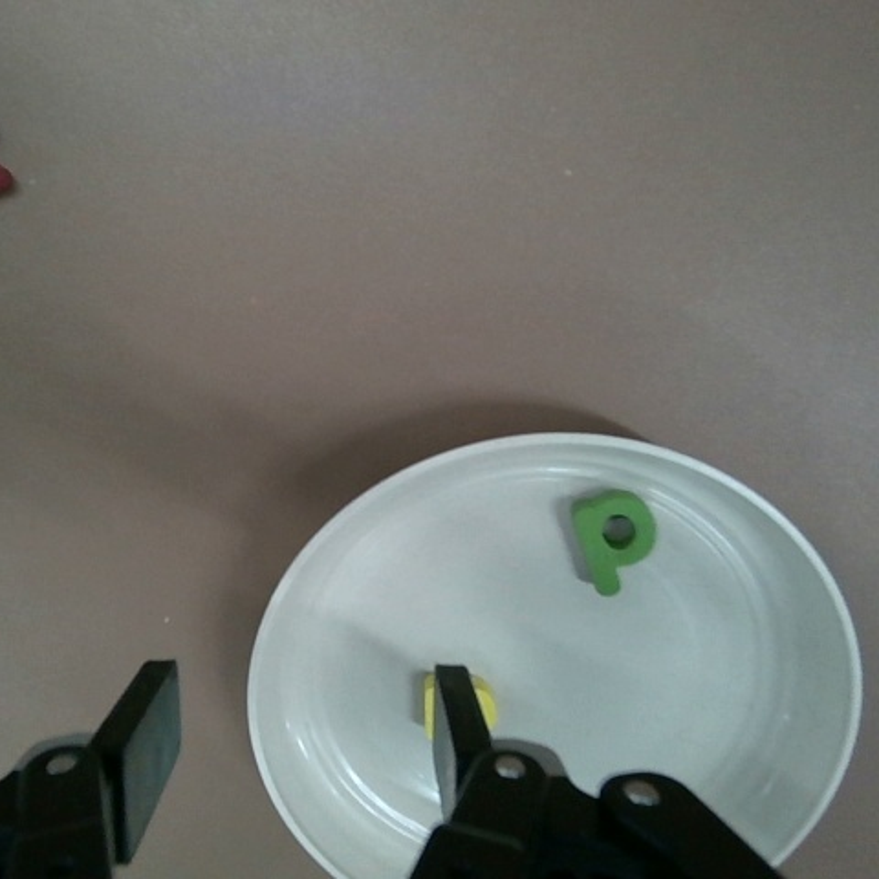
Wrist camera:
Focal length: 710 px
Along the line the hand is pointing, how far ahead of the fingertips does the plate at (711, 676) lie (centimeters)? 7.9 cm
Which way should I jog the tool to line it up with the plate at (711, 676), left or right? right
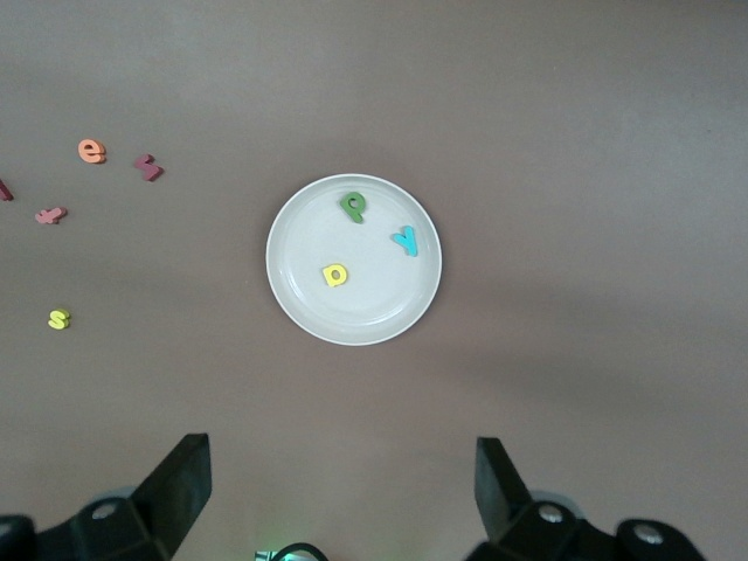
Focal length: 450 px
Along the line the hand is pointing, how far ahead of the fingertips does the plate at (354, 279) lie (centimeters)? 38.0 cm
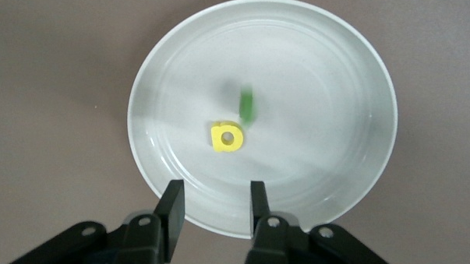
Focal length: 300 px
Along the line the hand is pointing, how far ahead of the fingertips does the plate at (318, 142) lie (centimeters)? 8.5 cm
